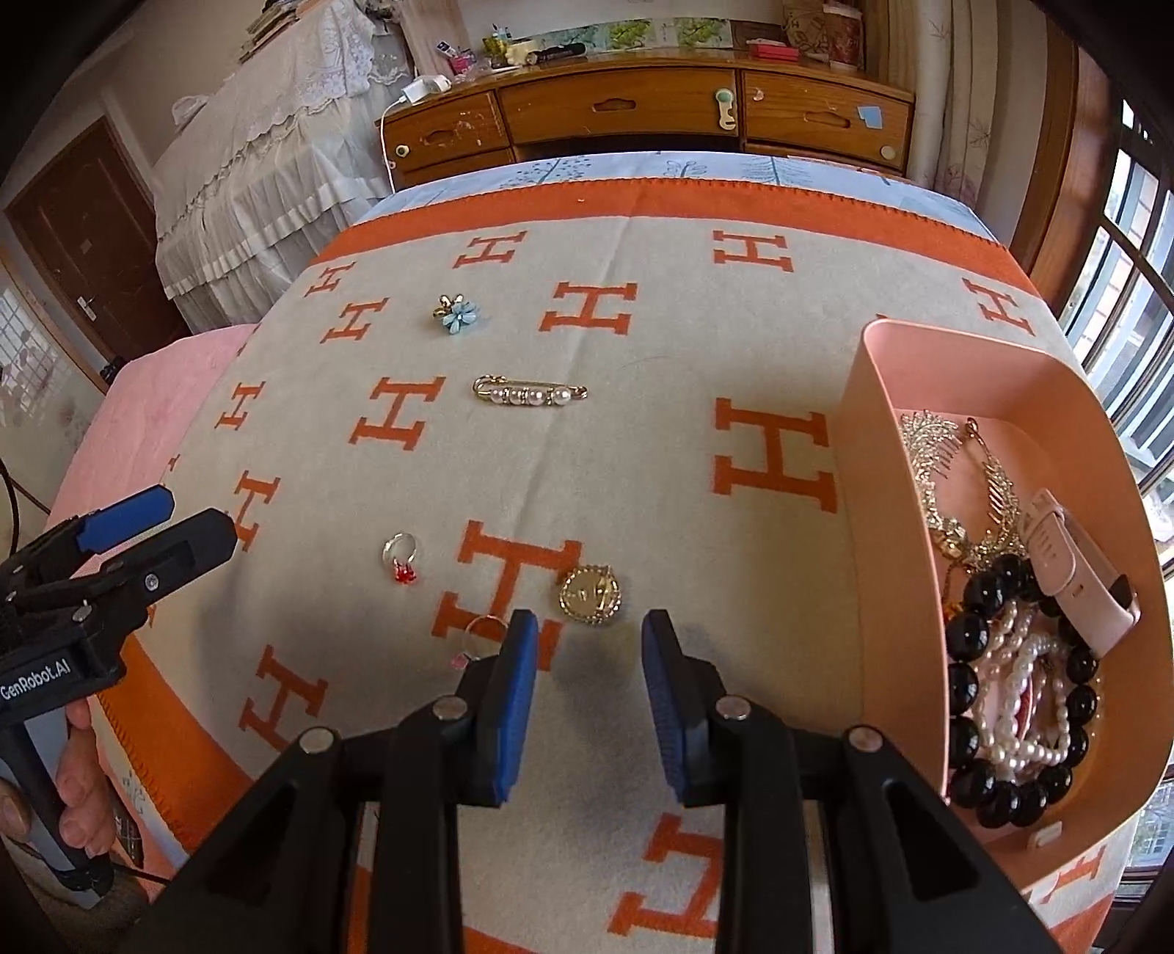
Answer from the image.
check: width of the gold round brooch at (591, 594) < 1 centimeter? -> no
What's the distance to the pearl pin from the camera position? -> 18.5 centimeters
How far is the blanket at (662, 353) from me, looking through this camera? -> 18.9 centimeters
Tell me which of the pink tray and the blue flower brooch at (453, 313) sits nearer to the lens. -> the pink tray
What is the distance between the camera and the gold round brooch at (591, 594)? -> 14.2 centimeters
